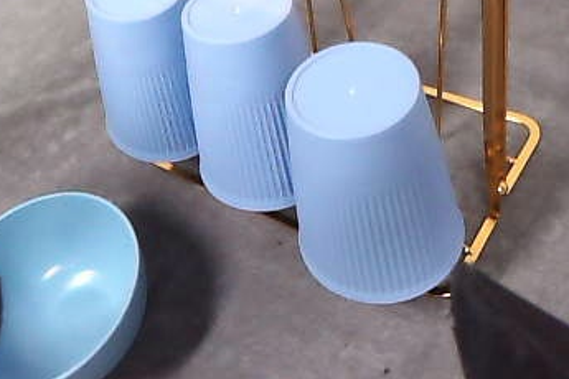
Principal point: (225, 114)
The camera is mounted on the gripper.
The camera defines the axes x right, y down, z forward. What's the position of the cup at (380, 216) relative to it in mm?
=> (65, 43, 313)
